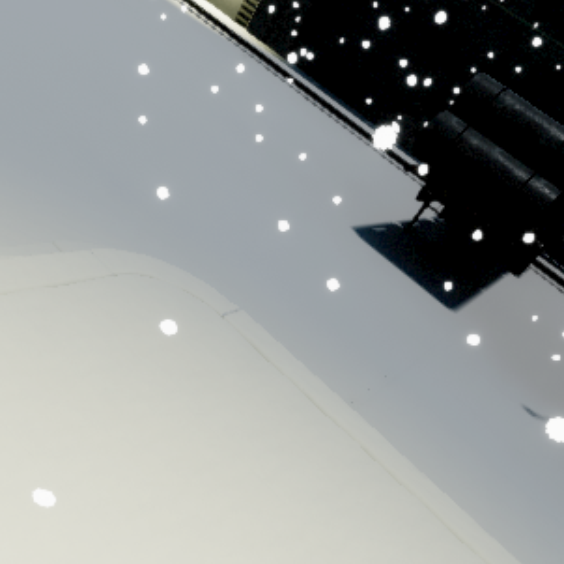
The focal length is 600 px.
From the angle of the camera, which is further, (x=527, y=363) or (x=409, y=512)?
(x=527, y=363)

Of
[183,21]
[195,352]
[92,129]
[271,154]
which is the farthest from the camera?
[183,21]

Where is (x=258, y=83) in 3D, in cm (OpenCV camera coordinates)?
(-78, -567, 1852)

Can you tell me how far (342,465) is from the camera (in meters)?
4.51

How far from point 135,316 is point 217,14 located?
22.1 metres

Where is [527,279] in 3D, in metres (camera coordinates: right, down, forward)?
(6.57, 0.05, 16.95)

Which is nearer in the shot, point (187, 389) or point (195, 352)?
point (187, 389)

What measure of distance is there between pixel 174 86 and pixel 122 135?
433cm

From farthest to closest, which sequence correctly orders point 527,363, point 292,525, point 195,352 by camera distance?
point 527,363 > point 195,352 > point 292,525

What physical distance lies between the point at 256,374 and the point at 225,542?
182 cm

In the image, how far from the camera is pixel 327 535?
3.76 metres

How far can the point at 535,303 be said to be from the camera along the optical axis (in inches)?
587

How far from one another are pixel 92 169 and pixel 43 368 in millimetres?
4066

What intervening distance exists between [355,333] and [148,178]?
331cm

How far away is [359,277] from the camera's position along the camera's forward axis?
9304 mm

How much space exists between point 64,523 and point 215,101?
11.8 meters

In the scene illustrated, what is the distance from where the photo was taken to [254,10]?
81.0ft

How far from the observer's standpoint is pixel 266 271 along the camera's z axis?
24.6ft

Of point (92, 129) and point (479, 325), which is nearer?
point (92, 129)

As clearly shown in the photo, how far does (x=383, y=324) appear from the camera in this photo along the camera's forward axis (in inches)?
326

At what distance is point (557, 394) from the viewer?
394 inches

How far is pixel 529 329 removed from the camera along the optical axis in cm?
1253

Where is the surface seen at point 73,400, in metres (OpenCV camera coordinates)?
(-1.28, 0.73, 3.50)
